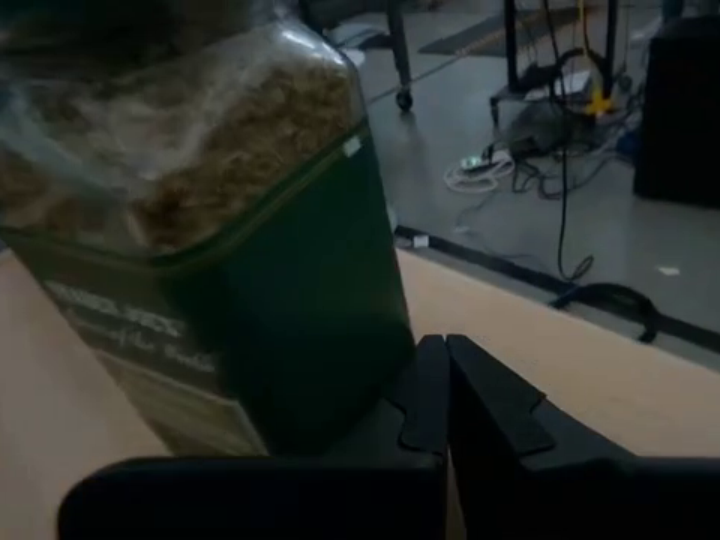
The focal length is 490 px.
Q: From the camera, how far is the green jar at [215, 270]? No need to be exact. Tell me briefly.
A: It's roughly 7 cm from the lens.
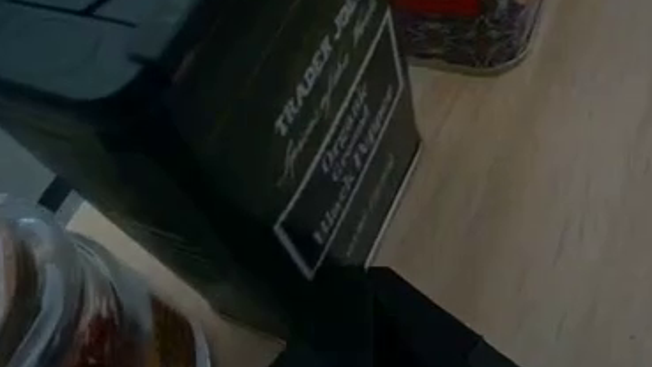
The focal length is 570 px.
Q: From the camera, how far is the surface at [380, 119]? No need to be exact. Tell me briefly.
A: It's roughly 11 cm from the lens.
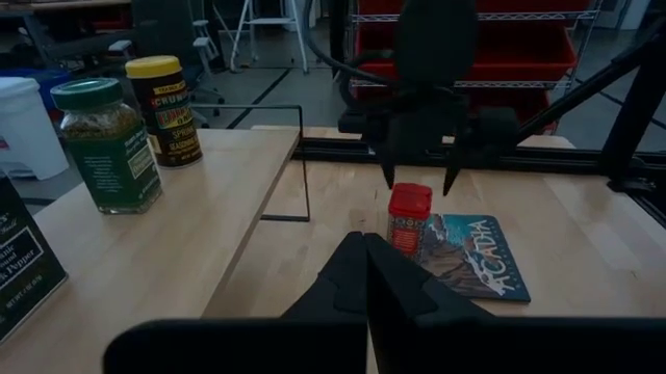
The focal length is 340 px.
Q: From the camera, how far is the dark square tin at [19, 272]? No need to be exact. Tell me briefly.
A: It's roughly 20 cm from the lens.
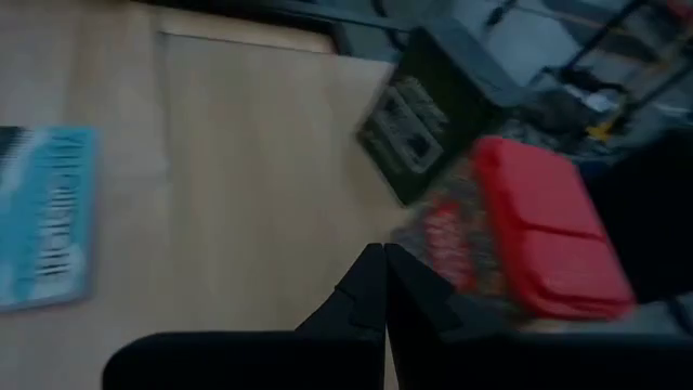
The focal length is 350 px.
Q: From the camera, how far is the red tin at [541, 244]? No need to be exact. Tell me briefly.
A: It's roughly 11 cm from the lens.
